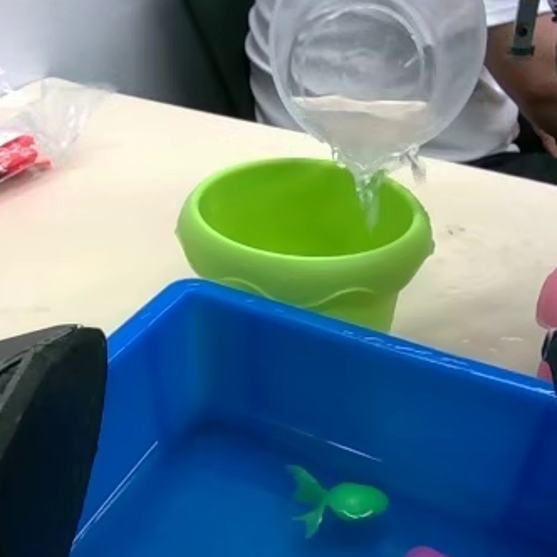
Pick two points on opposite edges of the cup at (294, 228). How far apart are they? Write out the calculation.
Real size ~ 11.1 cm
Opposite edges: (191, 197), (420, 266)
Size in pixels = sqrt((420 - 191)**2 + (266 - 197)**2) = 239 px
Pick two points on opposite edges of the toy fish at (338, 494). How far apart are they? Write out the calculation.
Real size ~ 3.2 cm
Opposite edges: (301, 501), (375, 488)
Size in pixels = sqrt((375 - 301)**2 + (501 - 488)**2) = 75 px
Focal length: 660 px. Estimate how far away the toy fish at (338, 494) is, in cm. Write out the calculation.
Depth = focal length * real size / size in pixels = 660 * 3.2 / 75 = 28.2 cm
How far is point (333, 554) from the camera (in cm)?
25.5
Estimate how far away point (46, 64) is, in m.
0.771
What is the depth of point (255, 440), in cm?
29.7
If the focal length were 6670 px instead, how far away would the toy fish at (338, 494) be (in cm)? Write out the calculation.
Depth = focal length * real size / size in pixels = 6670 * 3.2 / 75 = 284.6 cm
